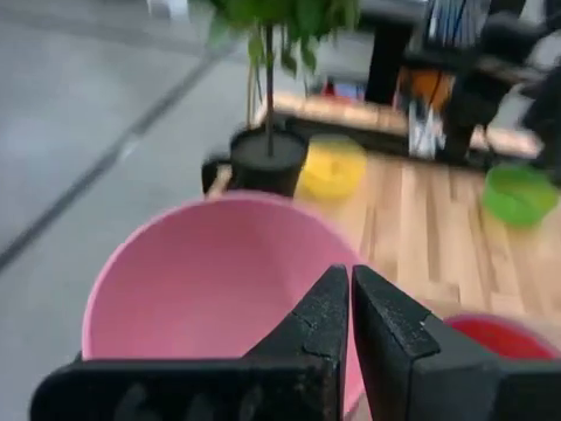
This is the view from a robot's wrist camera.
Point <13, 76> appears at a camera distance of 106.5 inches.
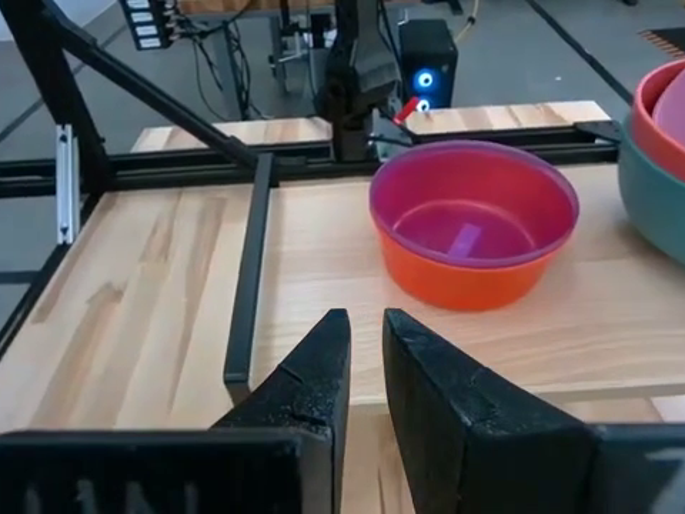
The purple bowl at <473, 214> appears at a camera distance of 13.1 inches.
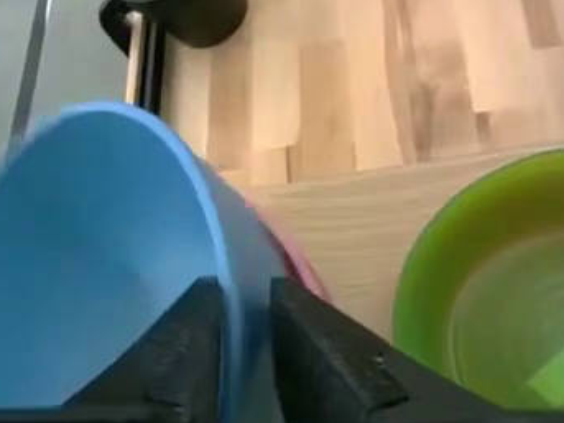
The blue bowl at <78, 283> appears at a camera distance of 7.3 inches.
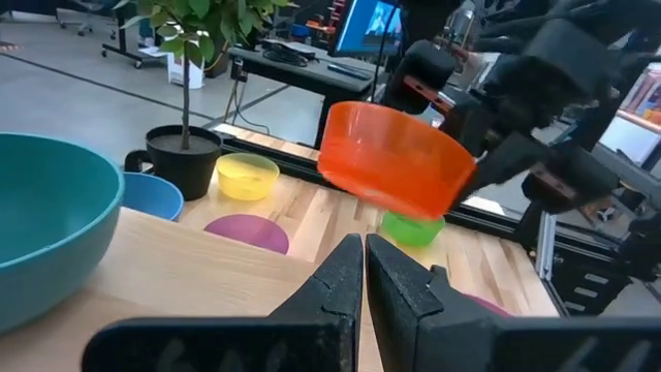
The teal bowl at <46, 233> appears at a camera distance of 9.5 inches.
